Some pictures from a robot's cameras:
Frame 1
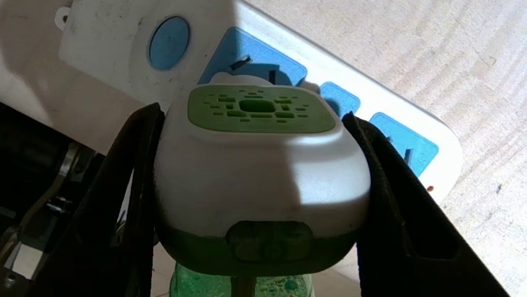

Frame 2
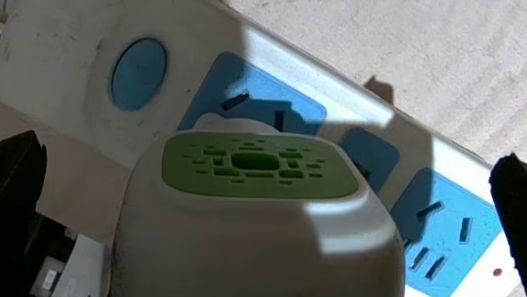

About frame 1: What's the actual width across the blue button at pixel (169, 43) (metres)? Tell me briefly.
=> The breadth of the blue button at pixel (169, 43) is about 0.014 m.
